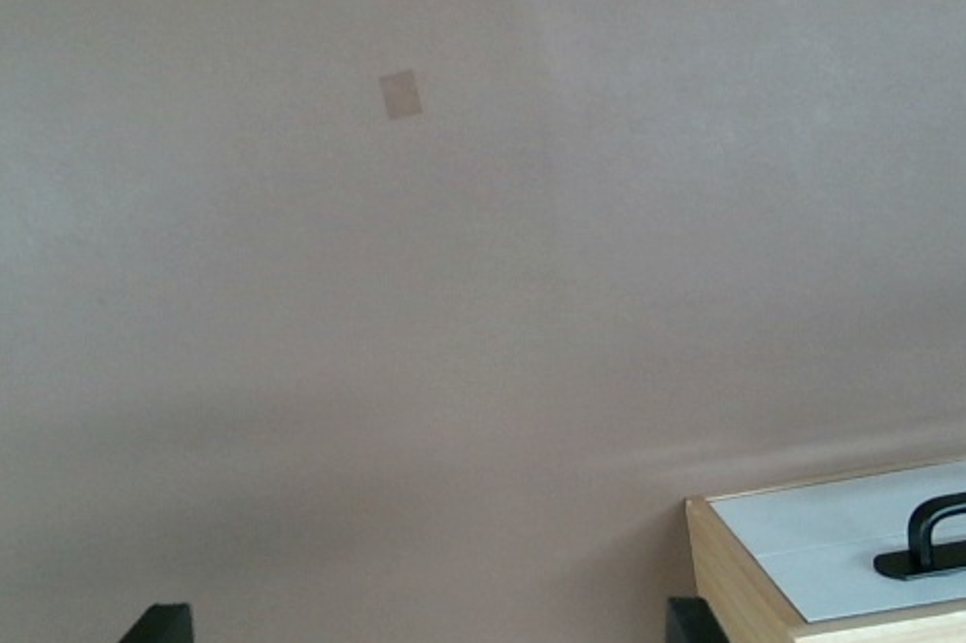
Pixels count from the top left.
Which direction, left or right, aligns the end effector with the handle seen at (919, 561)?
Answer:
The answer is right.
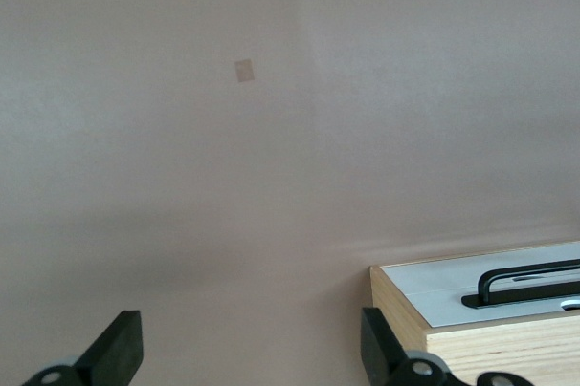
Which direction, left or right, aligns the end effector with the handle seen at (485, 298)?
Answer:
The answer is right.
